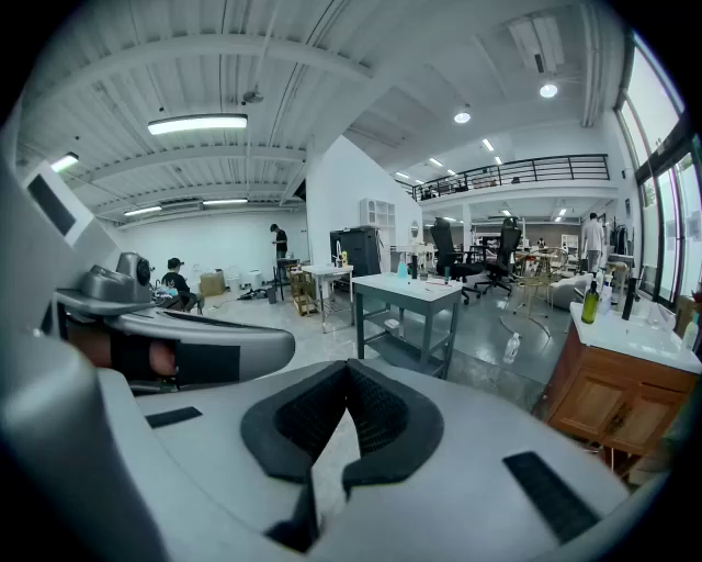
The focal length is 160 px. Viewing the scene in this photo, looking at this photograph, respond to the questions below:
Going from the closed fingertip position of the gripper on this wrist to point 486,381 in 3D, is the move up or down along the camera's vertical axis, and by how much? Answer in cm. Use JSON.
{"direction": "down", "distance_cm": 62.1}

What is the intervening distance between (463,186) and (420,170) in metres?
2.022

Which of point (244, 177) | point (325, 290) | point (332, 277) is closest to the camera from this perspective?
point (332, 277)

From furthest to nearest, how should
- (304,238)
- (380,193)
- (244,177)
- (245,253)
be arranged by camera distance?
(304,238)
(245,253)
(380,193)
(244,177)

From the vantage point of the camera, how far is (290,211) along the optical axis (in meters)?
5.504

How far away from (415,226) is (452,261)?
352.6 cm

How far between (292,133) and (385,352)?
322.6 centimetres

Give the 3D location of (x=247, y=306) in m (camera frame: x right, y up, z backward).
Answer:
(-2.057, -0.560, -3.040)

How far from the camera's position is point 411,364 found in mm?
1094

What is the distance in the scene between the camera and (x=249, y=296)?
3558 millimetres

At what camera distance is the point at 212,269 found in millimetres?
4365

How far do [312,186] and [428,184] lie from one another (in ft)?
20.983

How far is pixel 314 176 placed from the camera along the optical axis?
242.6cm

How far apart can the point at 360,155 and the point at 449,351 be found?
14.516ft

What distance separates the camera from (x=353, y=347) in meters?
1.690

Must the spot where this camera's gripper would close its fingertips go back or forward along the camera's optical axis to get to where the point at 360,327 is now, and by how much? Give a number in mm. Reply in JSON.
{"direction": "forward", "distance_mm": 1264}

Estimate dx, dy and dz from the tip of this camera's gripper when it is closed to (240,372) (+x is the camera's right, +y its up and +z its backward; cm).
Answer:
(-4.9, 0.5, 3.7)

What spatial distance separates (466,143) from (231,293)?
899.6cm

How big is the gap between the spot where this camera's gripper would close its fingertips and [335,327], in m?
2.118

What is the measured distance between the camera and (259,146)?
2150mm

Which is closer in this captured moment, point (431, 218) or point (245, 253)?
point (245, 253)

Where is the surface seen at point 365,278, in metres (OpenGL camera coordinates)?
(0.139, 0.008, -1.351)

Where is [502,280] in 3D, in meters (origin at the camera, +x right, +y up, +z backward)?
(2.613, -0.021, -2.218)

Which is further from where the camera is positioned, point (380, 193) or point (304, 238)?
point (304, 238)

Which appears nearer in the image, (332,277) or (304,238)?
(332,277)

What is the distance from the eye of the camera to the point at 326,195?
2.560 metres

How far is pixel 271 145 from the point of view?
220.4 cm
